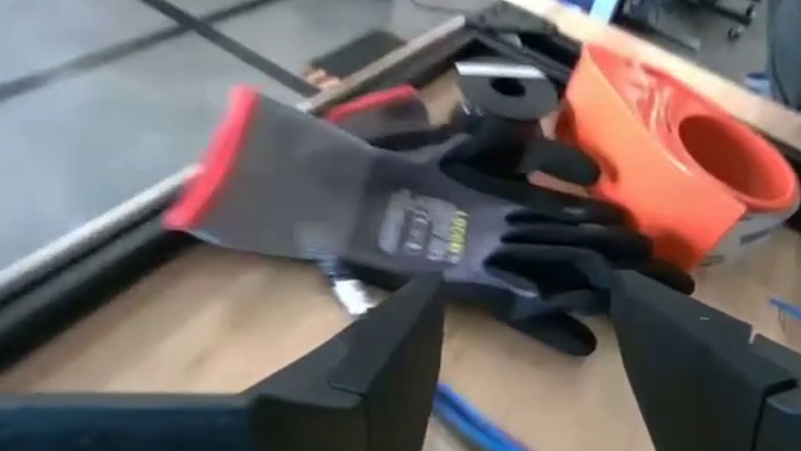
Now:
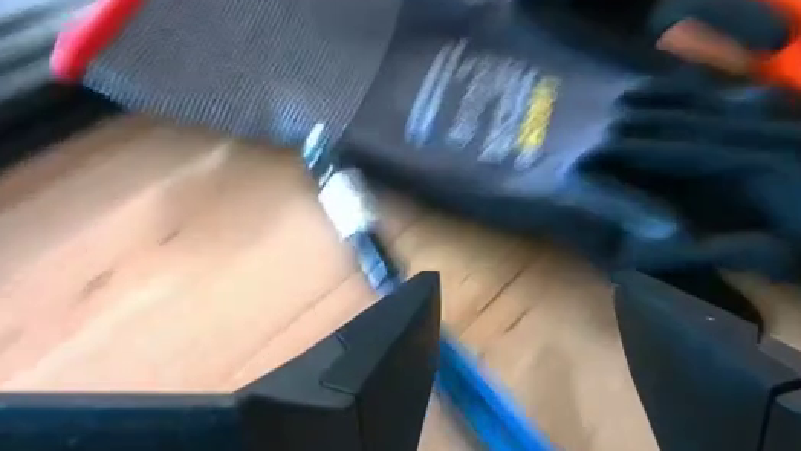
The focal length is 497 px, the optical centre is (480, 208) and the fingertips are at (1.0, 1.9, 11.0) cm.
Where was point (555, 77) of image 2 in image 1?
[465, 208]
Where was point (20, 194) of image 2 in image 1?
[138, 305]
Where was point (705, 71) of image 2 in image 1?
[553, 198]
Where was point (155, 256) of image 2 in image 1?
[233, 338]
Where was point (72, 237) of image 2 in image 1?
[177, 330]
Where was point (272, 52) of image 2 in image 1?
[297, 203]
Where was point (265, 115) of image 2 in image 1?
[295, 242]
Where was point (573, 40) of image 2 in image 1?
[474, 185]
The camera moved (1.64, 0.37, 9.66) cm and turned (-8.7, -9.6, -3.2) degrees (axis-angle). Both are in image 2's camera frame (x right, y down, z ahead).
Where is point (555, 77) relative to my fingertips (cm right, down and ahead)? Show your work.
Match in image 1: (465, 208)
Lens distortion: small
Corrected for the turn = (465, 208) rotated by (8.7, 9.6, 3.2) degrees = (551, 133)
Disparity in y = 133 - 77 = 56 px
Pixels from centre = 133 - 208 = -75 px
Depth = (focal length * move down - pixels from centre * move ahead) / disparity = (497 * 0.37 - (-75) * 9.66) / 56 = (183.89 - (-724.5)) / 56 = 908.39 / 56 = 16.2 cm
Right of the camera = (x - centre x) * depth / focal length = (555 - 480) * 16.2 / 497 = 2.4 cm
Down from the camera = (y - centre y) * depth / focal length = (77 - 208) * 16.2 / 497 = -4.3 cm
Offset = (right, down, depth) - fingertips = (2.4, -4.3, 16.2) - (1.0, 1.9, 11.0) = (1.4, -6.2, 5.2) cm
Between the fingers? no
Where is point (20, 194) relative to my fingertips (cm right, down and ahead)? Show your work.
Match in image 1: (138, 305)
Lens distortion: small
Corrected for the turn = (138, 305) rotated by (8.7, 9.6, 3.2) degrees = (250, 208)
Disparity in x = 250 - 20 = 230 px
Pixels from centre = 250 - 480 = -230 px
Depth = (focal length * move right - pixels from centre * move ahead) / disparity = (497 * 1.64 - (-230) * 9.66) / 230 = (815.08 - (-2221.8)) / 230 = 3036.88 / 230 = 13.2 cm
Right of the camera ~ -12.4 cm
Down from the camera ~ -0.4 cm
Offset = (right, down, depth) - fingertips = (-12.4, -0.4, 13.2) - (1.0, 1.9, 11.0) = (-13.4, -2.3, 2.2) cm
Between the fingers? no
